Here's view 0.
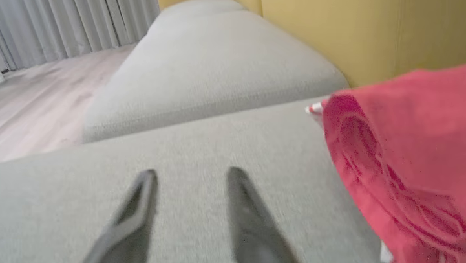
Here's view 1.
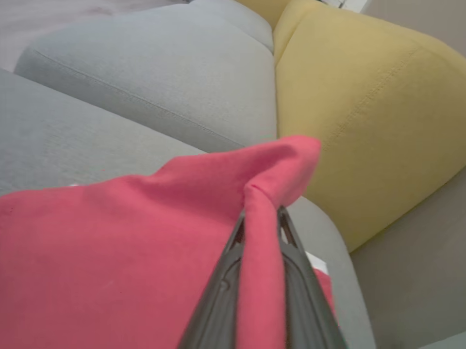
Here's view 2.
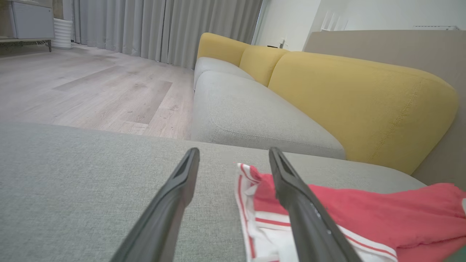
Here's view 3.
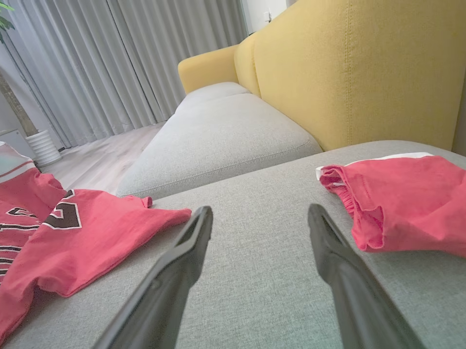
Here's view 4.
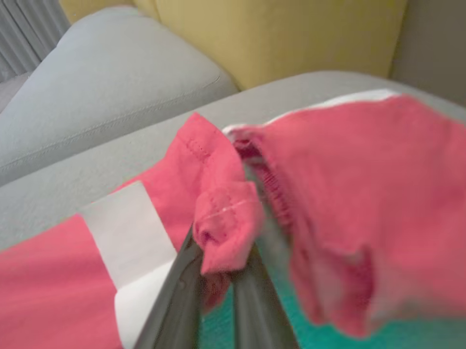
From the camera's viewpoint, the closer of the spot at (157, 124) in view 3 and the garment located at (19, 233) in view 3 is the garment located at (19, 233) in view 3.
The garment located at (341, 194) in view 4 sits 104 mm from the camera.
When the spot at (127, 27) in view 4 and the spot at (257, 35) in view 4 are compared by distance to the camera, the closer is the spot at (257, 35) in view 4.
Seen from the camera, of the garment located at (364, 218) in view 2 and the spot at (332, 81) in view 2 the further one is the spot at (332, 81) in view 2.
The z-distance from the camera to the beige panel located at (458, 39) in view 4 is 422 mm.
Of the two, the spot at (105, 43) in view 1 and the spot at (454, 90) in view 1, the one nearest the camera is the spot at (454, 90) in view 1.
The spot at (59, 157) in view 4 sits 396 mm from the camera.
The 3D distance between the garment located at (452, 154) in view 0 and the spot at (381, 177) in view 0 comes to 38 mm.
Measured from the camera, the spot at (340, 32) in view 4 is 425 mm away.
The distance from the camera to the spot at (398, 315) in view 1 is 465 mm.
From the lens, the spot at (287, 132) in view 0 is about 358 mm away.
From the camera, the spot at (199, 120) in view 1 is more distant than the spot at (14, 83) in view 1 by 186 mm.
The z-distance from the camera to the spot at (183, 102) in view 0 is 610 mm.
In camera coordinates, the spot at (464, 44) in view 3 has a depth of 446 mm.
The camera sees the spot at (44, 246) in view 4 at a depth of 140 mm.
